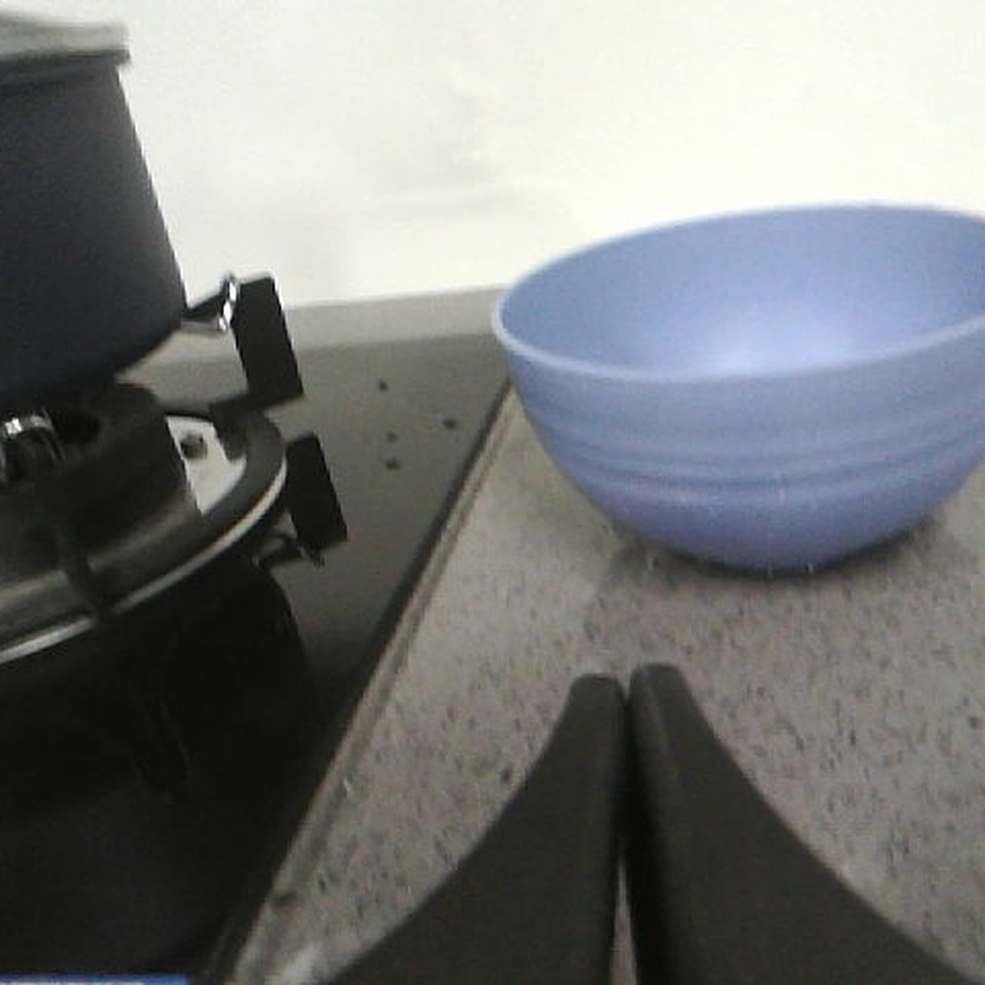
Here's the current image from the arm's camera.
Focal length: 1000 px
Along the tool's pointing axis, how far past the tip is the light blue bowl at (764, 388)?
105 mm
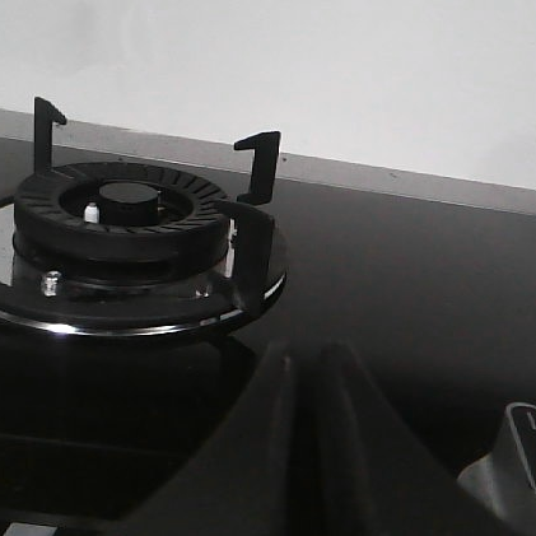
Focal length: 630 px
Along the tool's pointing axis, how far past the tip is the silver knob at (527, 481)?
39 mm
